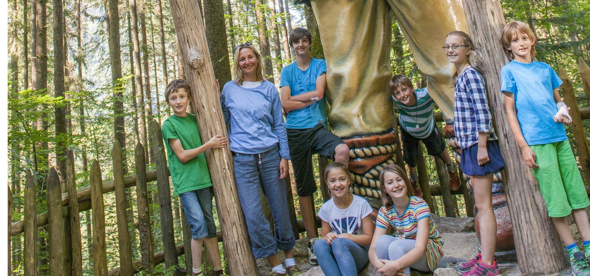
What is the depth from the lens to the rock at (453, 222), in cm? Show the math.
Edge pixels: (432, 219), (474, 223)
Real size across the view ≈ 33.5 cm
Size in pixels = √((474 - 432)² + (223 - 219)²) = 42 px
Focal length ≈ 420 px
Distance = focal length · real size / size in pixels = 420 · 33.5 / 42 = 335.0 cm
